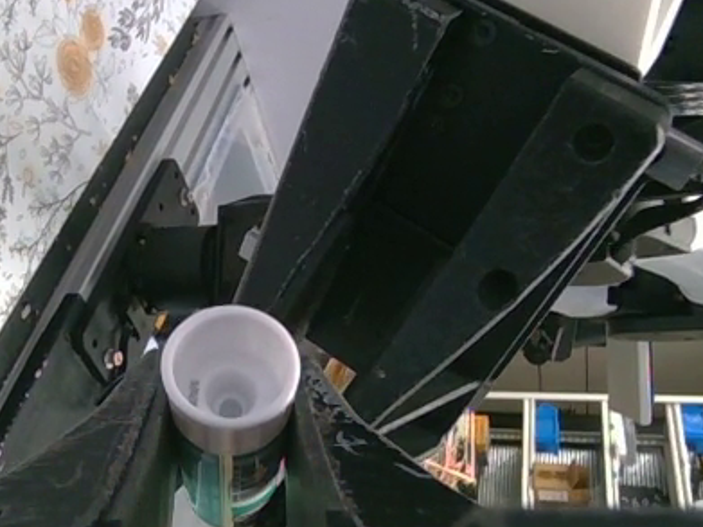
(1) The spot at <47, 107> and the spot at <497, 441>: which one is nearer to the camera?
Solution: The spot at <47, 107>.
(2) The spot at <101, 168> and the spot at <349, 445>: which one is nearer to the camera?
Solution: The spot at <349, 445>.
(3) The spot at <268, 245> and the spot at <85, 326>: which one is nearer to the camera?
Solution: The spot at <268, 245>.
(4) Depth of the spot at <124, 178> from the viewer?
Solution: Around 22.5 in.
